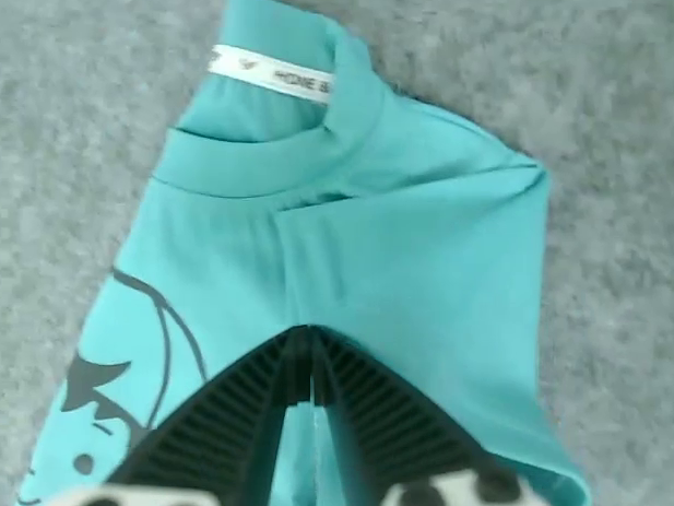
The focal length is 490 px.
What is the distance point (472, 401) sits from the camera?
0.499ft

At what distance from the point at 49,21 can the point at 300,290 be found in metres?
0.17

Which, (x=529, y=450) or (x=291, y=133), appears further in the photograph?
(x=291, y=133)

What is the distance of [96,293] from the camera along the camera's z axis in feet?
0.70

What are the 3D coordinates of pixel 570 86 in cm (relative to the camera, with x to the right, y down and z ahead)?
(8.3, -5.9, 17.5)

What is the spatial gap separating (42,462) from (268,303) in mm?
136

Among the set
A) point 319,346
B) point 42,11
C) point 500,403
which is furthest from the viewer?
point 42,11

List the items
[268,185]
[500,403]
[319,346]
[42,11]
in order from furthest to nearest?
[42,11] > [268,185] > [500,403] > [319,346]

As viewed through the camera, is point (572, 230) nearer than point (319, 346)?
No

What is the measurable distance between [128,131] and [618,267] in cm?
19.7

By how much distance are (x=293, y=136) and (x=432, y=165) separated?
4.9 cm

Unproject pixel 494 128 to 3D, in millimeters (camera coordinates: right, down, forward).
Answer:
(57, -45, 180)

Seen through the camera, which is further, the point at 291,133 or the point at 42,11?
the point at 42,11

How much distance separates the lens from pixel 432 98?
184mm

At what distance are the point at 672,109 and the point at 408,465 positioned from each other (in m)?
0.16

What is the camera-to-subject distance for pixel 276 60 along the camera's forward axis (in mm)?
186

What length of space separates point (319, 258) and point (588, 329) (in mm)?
98

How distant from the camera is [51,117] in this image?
216mm

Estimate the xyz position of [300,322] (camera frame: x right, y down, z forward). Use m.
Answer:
(-0.012, 0.024, 0.167)

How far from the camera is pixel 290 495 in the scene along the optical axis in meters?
0.16

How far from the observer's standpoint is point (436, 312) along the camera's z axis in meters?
0.16

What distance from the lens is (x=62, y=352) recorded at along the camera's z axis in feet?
0.71

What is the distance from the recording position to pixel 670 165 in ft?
0.55
